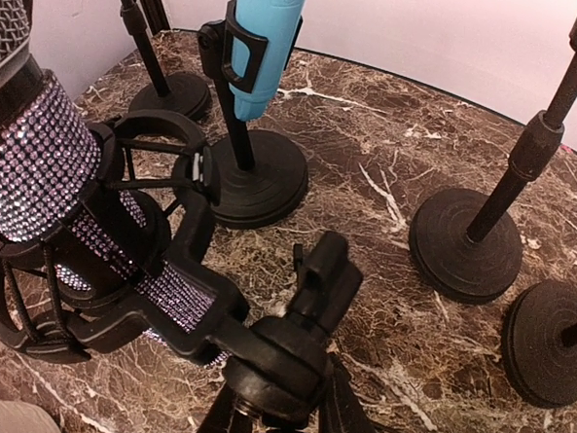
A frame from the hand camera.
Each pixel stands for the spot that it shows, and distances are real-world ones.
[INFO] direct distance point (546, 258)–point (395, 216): 6.4 inches
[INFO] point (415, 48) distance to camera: 15.0 inches
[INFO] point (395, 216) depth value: 11.5 inches
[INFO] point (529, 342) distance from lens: 8.0 inches
